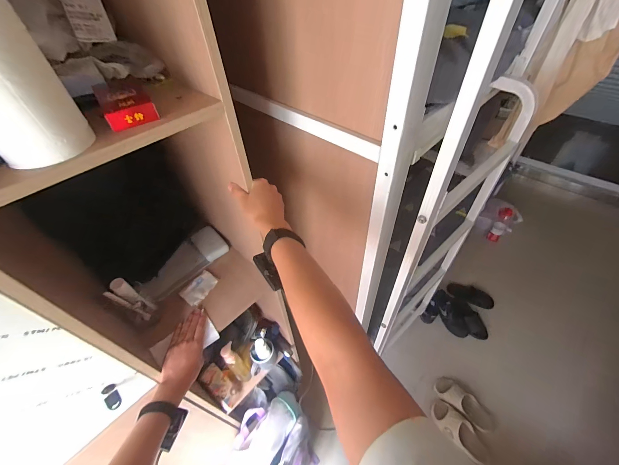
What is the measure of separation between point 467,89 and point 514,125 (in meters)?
0.427

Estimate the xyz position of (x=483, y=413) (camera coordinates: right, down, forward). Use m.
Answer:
(0.853, 0.886, 1.326)

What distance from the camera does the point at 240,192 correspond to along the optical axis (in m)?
0.520

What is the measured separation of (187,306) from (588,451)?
2132 millimetres

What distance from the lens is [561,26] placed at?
2.014 feet

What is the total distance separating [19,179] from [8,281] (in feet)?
0.369

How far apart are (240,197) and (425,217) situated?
0.338 meters

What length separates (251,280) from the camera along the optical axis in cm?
72.6

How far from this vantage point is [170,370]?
0.574 metres

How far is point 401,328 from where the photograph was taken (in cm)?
121.3

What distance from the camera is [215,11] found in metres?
0.545

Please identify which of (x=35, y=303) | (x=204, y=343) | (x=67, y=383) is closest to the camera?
(x=35, y=303)

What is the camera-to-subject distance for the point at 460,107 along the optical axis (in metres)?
0.328

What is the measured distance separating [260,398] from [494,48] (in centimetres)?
142.3

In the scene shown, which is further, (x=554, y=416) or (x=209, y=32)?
(x=554, y=416)

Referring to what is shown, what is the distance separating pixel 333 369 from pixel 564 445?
6.913 ft

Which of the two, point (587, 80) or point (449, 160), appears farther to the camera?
point (587, 80)

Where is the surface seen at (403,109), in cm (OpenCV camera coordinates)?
(12.9, -16.9, 37.3)

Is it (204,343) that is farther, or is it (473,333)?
(473,333)

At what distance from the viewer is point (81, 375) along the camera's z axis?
0.442 meters

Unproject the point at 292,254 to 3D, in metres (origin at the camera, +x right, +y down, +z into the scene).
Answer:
(-0.024, 0.031, 0.384)

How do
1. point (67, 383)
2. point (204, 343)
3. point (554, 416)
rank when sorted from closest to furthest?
point (67, 383), point (204, 343), point (554, 416)

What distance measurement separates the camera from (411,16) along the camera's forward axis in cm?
30.2
